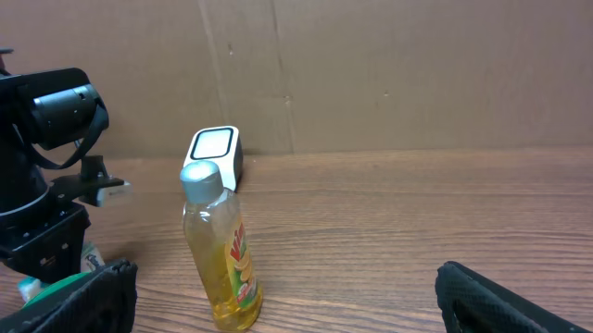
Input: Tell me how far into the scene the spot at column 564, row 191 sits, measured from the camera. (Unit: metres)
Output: 0.414m
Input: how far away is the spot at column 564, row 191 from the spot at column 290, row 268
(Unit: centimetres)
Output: 39.5cm
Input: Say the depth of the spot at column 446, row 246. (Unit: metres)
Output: 0.349m
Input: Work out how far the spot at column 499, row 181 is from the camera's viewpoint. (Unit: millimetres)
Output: 457mm
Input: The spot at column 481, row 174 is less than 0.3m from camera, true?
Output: no
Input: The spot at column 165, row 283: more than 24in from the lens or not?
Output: no
